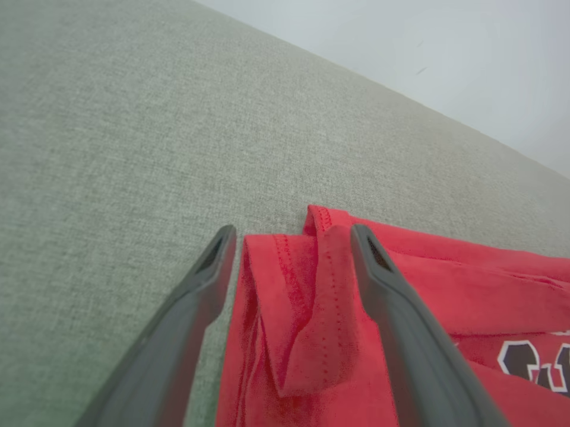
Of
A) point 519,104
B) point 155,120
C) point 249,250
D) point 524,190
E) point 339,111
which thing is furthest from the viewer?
point 519,104

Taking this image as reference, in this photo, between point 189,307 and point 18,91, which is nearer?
point 189,307

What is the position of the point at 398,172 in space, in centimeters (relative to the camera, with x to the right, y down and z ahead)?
(8.0, -2.9, 20.1)

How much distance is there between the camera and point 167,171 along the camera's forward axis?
5.11 inches

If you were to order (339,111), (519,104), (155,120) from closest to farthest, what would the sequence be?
(155,120)
(339,111)
(519,104)

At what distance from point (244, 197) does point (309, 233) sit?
0.035 metres

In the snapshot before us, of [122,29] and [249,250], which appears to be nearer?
[249,250]

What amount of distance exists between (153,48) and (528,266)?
0.886ft

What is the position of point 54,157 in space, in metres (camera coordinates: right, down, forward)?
(-0.092, -0.022, 0.113)

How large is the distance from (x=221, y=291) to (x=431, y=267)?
96 mm

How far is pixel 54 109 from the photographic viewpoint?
4.94 inches

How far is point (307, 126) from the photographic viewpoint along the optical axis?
0.192 meters

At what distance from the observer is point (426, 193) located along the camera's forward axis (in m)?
0.200

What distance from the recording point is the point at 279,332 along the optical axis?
10.1 centimetres

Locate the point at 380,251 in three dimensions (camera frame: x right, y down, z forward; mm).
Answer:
(29, 12, 87)

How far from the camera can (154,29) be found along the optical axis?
0.194 metres

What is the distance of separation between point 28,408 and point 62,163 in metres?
0.084

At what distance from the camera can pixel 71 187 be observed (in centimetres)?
10.9

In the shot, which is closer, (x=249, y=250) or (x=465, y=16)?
(x=249, y=250)

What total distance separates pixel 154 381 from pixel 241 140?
0.125 m

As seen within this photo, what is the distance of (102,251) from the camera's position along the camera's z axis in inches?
4.02

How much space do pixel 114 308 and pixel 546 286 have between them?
204 mm

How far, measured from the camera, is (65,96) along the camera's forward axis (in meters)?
0.132
